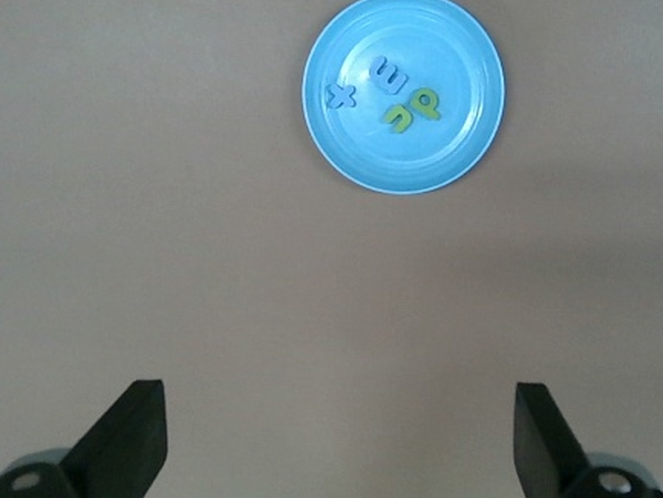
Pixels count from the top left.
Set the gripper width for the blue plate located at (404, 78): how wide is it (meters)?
0.197

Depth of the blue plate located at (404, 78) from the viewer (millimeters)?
601

